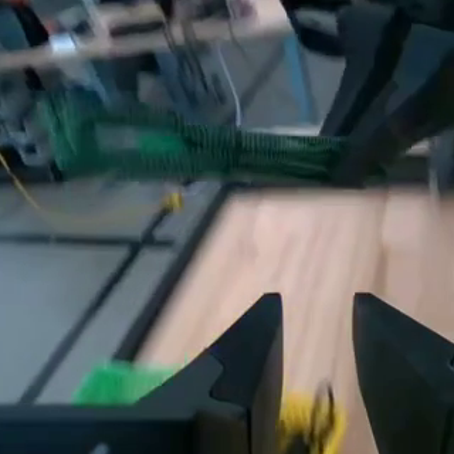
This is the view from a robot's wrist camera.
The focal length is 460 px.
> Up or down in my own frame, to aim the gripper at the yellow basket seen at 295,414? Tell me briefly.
It's down in the gripper's frame.
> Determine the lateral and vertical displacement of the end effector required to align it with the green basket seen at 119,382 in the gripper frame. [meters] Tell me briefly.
Move 0.167 meters left and 0.230 meters down.
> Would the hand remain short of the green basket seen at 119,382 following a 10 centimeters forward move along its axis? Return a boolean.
true
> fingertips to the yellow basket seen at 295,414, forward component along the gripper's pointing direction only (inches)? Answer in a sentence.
Ignoring sideways offset, the yellow basket seen at 295,414 is ahead of the fingertips along the tool axis by 8.2 inches.
